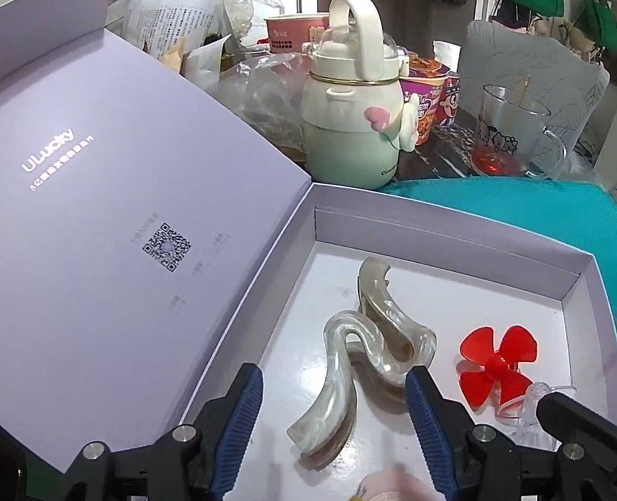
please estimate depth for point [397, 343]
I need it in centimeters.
Approximately 16.2 cm

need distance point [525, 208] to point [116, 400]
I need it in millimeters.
Approximately 365 mm

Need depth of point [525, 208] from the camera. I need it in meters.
Approximately 0.278 m

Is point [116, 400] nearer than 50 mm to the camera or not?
No

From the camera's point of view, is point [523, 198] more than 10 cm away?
Yes

